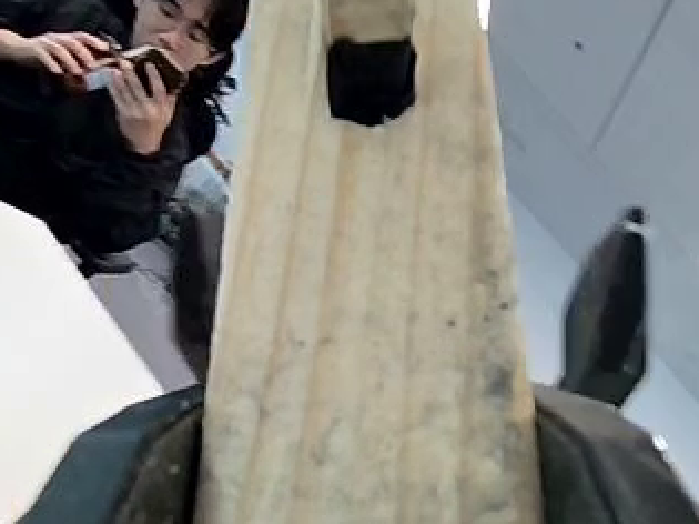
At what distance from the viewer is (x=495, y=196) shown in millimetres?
96

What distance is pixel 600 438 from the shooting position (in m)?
0.070

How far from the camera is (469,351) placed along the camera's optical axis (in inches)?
3.24

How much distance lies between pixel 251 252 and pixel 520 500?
0.048 meters

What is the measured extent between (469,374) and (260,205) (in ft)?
0.128

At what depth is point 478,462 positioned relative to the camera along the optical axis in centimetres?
7.4

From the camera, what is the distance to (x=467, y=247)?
91 millimetres

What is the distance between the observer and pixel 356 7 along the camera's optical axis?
0.359 feet

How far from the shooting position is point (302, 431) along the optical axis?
3.11 inches

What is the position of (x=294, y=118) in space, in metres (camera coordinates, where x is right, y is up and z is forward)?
(-0.009, 0.022, 0.106)

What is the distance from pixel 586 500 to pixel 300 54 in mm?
81

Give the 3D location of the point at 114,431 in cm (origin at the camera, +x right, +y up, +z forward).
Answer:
(-2.6, -1.9, 7.2)

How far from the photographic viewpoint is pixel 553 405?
0.079 meters

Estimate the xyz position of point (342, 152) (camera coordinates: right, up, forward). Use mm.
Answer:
(-1, 16, 102)

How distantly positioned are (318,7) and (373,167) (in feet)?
0.112

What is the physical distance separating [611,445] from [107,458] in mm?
52

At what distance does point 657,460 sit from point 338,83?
0.225 feet

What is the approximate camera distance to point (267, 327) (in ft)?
0.287
